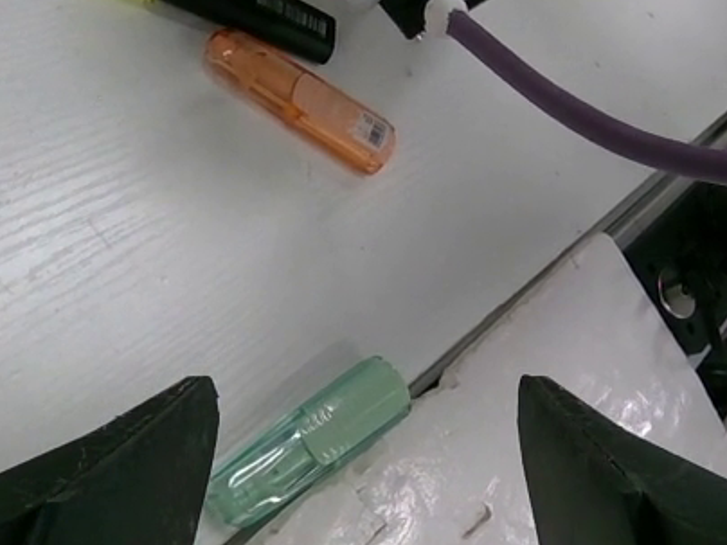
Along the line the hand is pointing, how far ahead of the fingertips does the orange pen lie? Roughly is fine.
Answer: About 16 cm
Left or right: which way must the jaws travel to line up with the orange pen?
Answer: Left
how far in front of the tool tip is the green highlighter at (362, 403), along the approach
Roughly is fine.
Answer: About 6 cm
